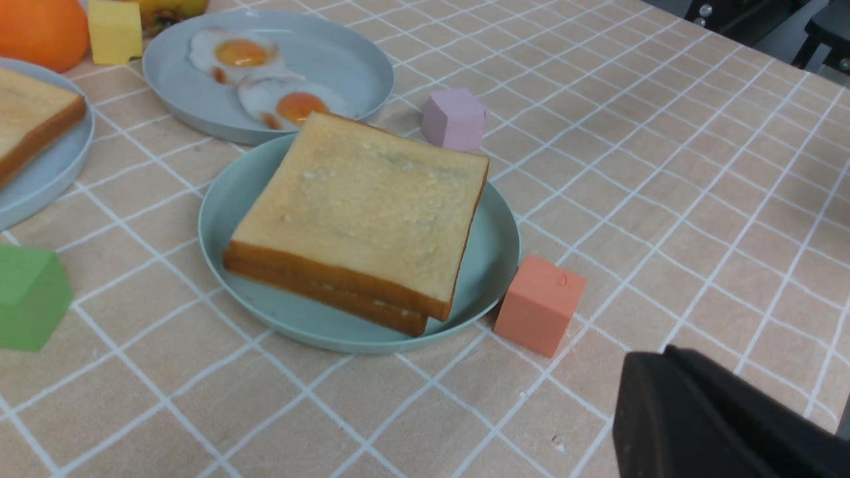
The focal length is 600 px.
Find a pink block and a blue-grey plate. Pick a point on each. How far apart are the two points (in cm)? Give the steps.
Pink block: at (453, 113), depth: about 43.5 cm
Blue-grey plate: at (340, 62), depth: about 52.4 cm
Gap in the image plane: about 11.4 cm
Depth gap = 52.4 - 43.5 = 8.9 cm
Distance = sqrt(gap in the image plane^2 + depth gap^2) = sqrt(11.4^2 + 8.9^2) = 14.5 cm
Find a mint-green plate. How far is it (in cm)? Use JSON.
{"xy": [320, 326], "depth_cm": 31.5}
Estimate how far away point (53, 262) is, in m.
0.284
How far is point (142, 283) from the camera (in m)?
0.320
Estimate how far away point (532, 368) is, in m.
0.322
